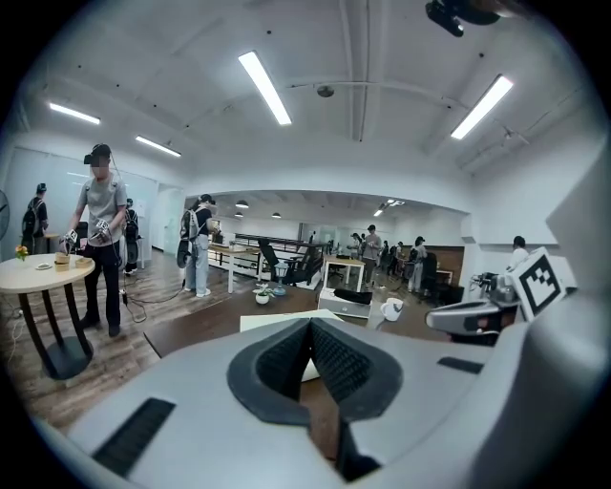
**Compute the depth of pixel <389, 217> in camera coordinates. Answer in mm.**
4558

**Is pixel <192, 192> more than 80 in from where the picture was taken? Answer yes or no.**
Yes

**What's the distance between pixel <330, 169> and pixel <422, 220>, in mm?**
3778

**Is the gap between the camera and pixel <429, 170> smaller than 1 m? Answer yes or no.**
No

